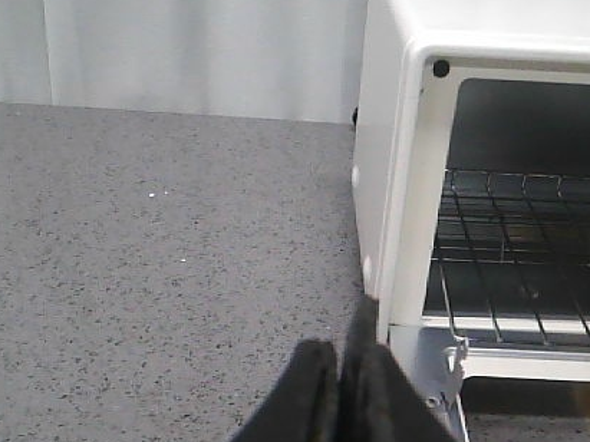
distance from camera to the spot at (231, 224) - 22.0 inches
the spot at (474, 161) distance from the spot at (188, 221) - 8.9 inches
the spot at (500, 398) vs the spot at (101, 73) farther - The spot at (101, 73)
dist the spot at (500, 398) to the spot at (359, 439) - 12.9 inches
depth reading for the spot at (359, 439) - 3.7 inches
closer to camera (the spot at (429, 182) vs the spot at (474, 161)) - The spot at (429, 182)
the spot at (231, 224)–the spot at (101, 73) distance - 10.7 inches
